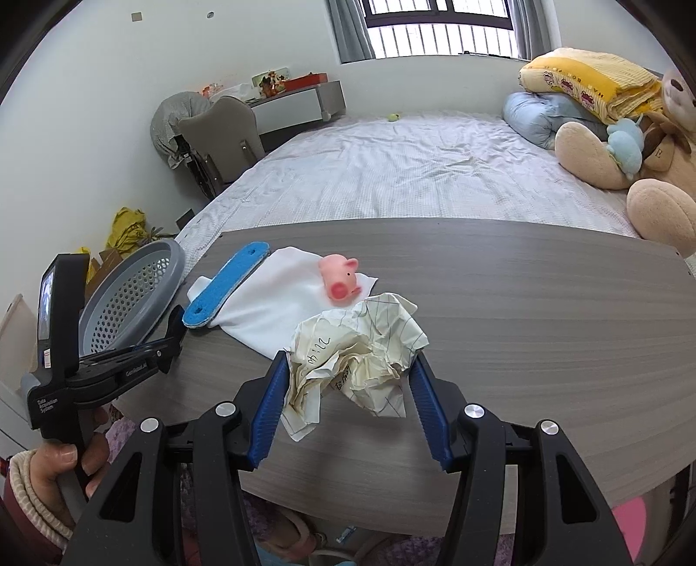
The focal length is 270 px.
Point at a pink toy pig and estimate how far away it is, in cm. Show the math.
Location: (337, 270)
Opposite edges: (335, 254), (348, 299)
Size in the image = √((348 − 335)² + (299 − 254)²) = 47 px
True size ≈ 4.2 cm
Distance = focal length × true size ÷ size in the image = 270 × 4.2 ÷ 47 = 24.1 cm
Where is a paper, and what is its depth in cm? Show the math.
Location: (356, 350)
Opposite edges: (338, 309), (360, 406)
Size in the image = √((360 − 338)² + (406 − 309)²) = 99 px
True size ≈ 4.6 cm
Distance = focal length × true size ÷ size in the image = 270 × 4.6 ÷ 99 = 12.5 cm
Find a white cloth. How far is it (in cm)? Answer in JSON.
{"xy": [283, 293], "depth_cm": 25.6}
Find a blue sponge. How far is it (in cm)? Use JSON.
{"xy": [206, 305], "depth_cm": 25.7}
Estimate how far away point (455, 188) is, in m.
0.54
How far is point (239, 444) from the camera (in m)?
0.06
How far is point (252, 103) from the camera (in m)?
1.26
